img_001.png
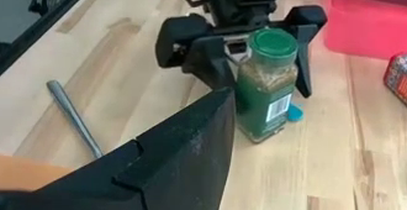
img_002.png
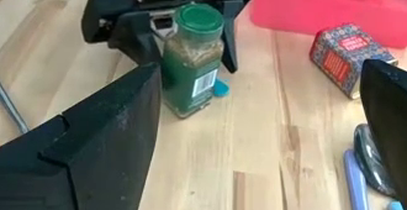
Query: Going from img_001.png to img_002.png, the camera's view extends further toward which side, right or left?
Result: Right.
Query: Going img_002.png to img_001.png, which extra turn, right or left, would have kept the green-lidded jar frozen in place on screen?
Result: Right.
